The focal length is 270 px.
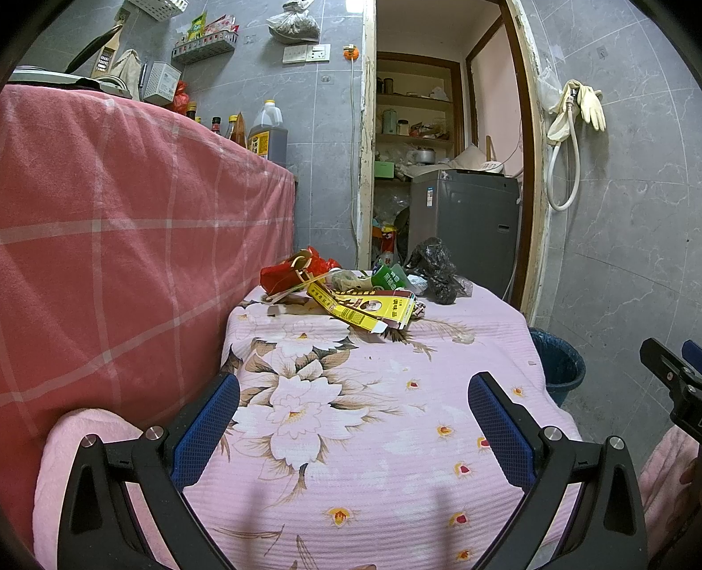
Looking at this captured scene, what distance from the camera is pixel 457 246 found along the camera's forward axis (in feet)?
4.17

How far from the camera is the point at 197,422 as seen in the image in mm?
70

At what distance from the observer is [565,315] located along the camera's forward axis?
0.84 metres

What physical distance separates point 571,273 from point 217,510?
1.21 m

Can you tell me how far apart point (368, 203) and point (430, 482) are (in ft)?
2.79

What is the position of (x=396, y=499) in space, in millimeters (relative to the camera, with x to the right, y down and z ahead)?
(27, 124, 121)

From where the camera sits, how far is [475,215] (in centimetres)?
123.1

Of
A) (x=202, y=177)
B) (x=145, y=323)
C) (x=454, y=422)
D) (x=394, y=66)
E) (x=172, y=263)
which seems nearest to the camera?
(x=454, y=422)

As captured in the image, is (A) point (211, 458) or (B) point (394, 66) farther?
(B) point (394, 66)

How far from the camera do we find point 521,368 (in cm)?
27.2

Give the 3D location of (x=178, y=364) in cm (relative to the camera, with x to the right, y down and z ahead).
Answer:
(-19.7, 8.8, 25.5)

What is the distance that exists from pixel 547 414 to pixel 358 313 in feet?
0.80

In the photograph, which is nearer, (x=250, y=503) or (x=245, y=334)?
(x=250, y=503)

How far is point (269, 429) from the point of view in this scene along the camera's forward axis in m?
0.17

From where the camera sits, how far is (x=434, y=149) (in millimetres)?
1989

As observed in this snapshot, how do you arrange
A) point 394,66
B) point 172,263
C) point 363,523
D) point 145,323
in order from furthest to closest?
1. point 394,66
2. point 172,263
3. point 145,323
4. point 363,523

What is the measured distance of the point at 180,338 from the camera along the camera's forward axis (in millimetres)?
261

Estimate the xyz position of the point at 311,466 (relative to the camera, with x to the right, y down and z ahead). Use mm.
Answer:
(-25, 114, 143)

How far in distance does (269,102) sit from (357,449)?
892 millimetres

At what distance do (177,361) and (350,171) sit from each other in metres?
0.78

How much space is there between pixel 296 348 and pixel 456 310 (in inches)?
9.65

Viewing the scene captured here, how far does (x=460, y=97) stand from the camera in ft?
5.71

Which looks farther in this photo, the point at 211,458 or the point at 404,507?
the point at 211,458
